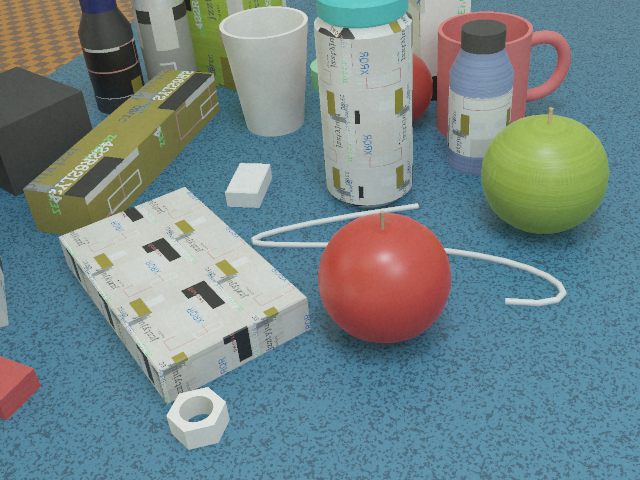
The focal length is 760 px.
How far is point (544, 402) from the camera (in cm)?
38.2
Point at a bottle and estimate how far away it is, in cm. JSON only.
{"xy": [109, 53], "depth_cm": 65.2}
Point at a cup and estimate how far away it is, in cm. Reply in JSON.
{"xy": [268, 66], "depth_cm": 58.5}
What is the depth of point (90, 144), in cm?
56.3
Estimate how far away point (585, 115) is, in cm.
61.9
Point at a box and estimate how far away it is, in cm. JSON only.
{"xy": [183, 291], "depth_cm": 43.5}
